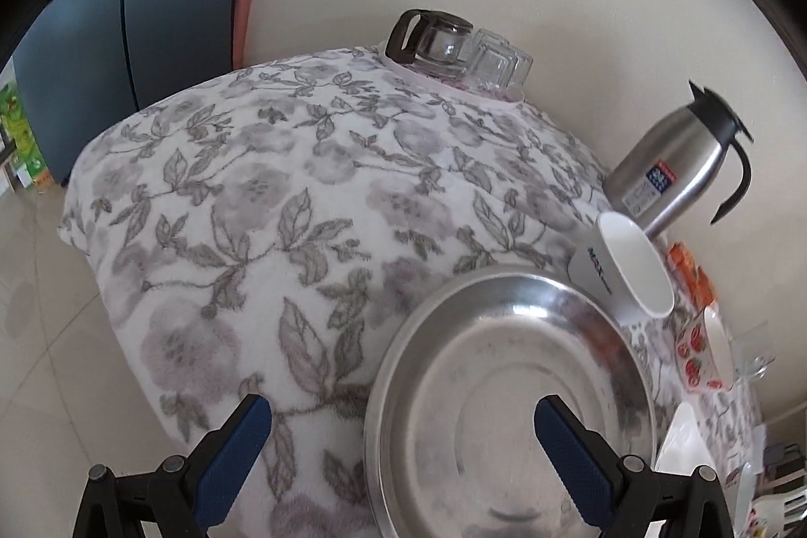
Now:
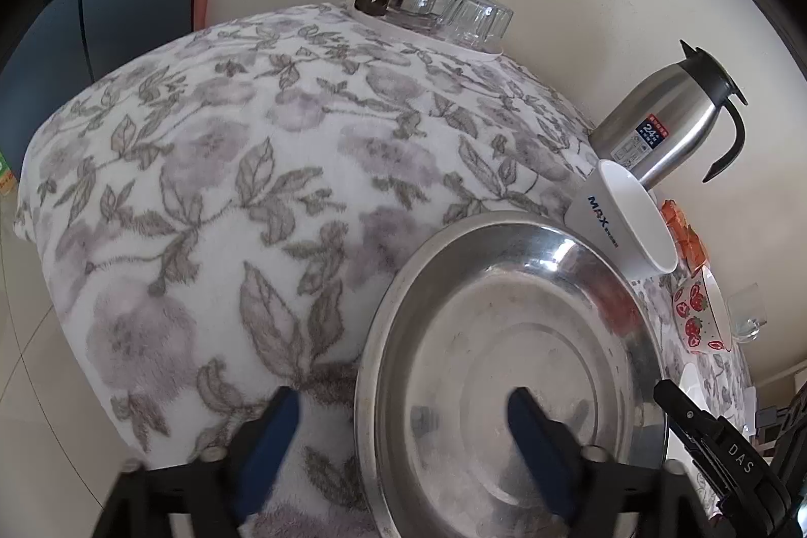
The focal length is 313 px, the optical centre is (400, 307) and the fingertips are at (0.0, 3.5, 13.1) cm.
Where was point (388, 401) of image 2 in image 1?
[393, 420]
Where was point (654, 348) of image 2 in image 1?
[644, 389]
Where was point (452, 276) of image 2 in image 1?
[456, 319]
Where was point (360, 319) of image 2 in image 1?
[377, 351]
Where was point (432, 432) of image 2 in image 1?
[429, 448]
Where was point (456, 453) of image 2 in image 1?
[449, 467]
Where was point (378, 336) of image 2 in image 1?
[389, 366]
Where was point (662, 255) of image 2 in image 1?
[656, 301]
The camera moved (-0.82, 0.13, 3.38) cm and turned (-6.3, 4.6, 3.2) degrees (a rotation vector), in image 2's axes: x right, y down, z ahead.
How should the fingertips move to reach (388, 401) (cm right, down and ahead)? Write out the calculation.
Match in image 1: (393, 420)
Lens distortion: too large to triangulate
Depth ≈ 13.4 cm
Right of the camera = (x − centre x) × depth ÷ focal length = (388 − 400) × 13.4 ÷ 313 = -0.5 cm
Down from the camera = (y − centre y) × depth ÷ focal length = (401 − 307) × 13.4 ÷ 313 = 4.0 cm
Offset = (right, down, depth) − fingertips = (-0.5, 4.0, 13.4) − (0.0, 3.5, 13.1) = (-0.5, 0.5, 0.3) cm
Between the fingers? yes
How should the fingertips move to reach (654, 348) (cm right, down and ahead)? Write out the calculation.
Match in image 1: (644, 389)
Lens distortion: too large to triangulate
Depth ≈ 17.9 cm
Right of the camera ≈ 19.4 cm
Down from the camera ≈ 3.1 cm
Offset = (right, down, depth) − fingertips = (19.4, 3.1, 17.9) − (0.0, 3.5, 13.1) = (19.4, -0.4, 4.8) cm
Between the fingers? no
